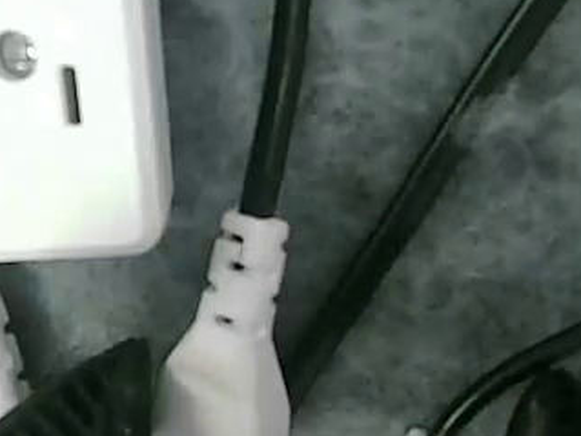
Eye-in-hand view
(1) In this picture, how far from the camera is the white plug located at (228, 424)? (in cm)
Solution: 11.1
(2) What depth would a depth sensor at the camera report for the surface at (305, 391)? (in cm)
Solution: 12.1
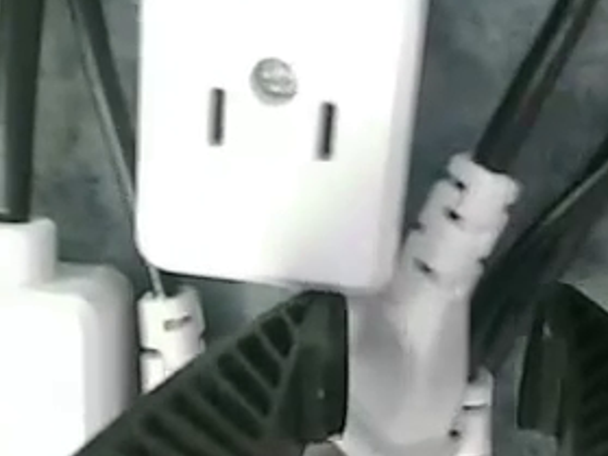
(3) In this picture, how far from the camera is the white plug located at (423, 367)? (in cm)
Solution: 12.5
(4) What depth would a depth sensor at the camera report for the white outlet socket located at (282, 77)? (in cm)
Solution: 11.0
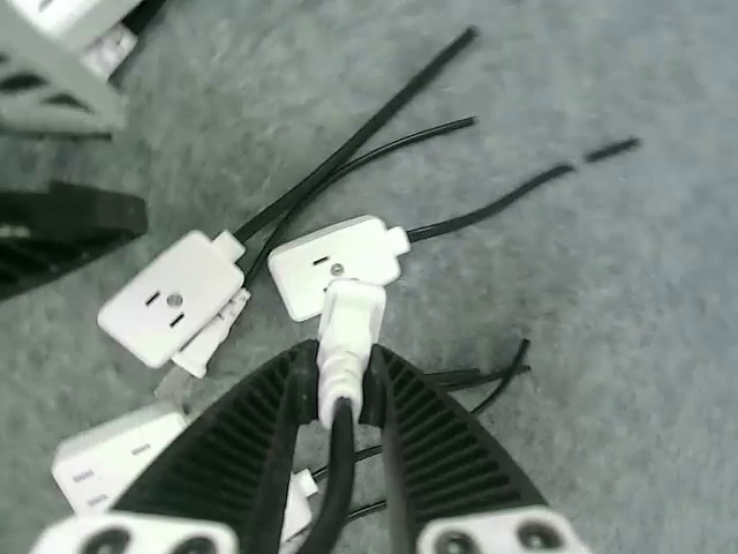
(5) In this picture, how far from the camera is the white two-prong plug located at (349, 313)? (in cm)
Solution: 12.4
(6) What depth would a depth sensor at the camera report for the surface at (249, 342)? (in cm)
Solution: 22.5
